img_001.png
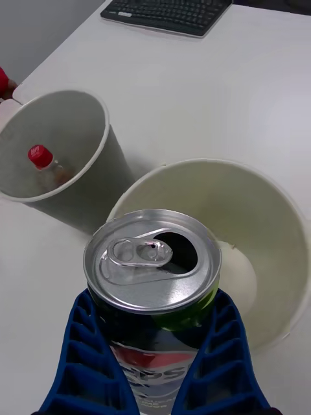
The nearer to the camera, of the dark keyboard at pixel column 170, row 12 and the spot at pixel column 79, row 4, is the dark keyboard at pixel column 170, row 12.
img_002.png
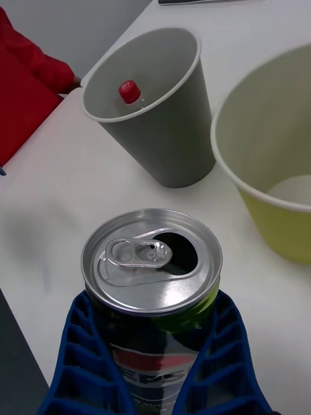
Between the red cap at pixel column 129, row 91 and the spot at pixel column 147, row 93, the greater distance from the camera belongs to the spot at pixel column 147, row 93.
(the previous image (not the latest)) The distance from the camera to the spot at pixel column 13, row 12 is 1091 mm.
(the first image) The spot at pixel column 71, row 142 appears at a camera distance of 491 mm.
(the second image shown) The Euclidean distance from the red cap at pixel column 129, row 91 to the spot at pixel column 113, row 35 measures 1215 mm.
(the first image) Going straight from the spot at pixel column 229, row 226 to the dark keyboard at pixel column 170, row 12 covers 766 mm.
